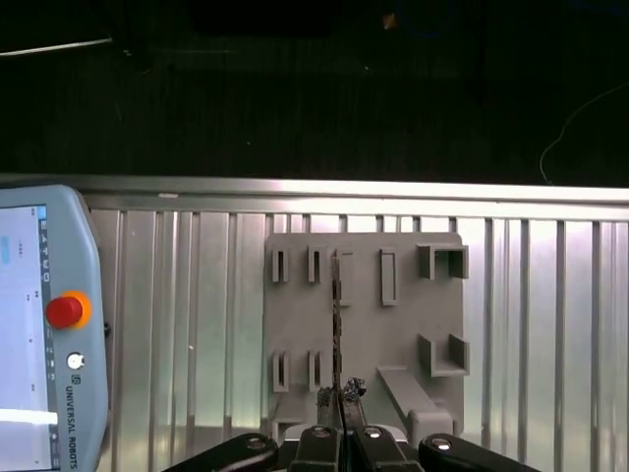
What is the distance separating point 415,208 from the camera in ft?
1.383

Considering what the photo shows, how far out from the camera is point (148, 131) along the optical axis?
1.226m

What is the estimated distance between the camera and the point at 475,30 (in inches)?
48.98

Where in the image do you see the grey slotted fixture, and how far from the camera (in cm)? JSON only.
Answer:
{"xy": [393, 335], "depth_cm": 41.1}

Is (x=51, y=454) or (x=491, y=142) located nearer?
(x=51, y=454)

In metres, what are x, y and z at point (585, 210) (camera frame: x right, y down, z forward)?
(0.299, -0.033, 0.423)

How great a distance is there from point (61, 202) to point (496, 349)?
0.473m

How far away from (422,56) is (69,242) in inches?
47.36

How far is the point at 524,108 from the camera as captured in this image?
1.240m

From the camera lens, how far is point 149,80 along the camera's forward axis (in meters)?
1.225

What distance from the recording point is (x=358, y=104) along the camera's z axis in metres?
1.233

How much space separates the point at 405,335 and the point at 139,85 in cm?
119.9

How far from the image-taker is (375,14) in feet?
4.097

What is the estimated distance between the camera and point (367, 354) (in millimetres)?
411

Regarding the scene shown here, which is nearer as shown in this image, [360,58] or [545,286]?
[545,286]

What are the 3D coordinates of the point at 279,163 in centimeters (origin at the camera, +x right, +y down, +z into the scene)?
(-10.5, -24.4, 122.6)

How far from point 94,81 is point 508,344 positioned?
1.363 m

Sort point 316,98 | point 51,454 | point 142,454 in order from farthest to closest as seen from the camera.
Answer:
point 316,98 > point 142,454 > point 51,454

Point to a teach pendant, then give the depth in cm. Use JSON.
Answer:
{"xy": [44, 325], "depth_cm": 37.9}
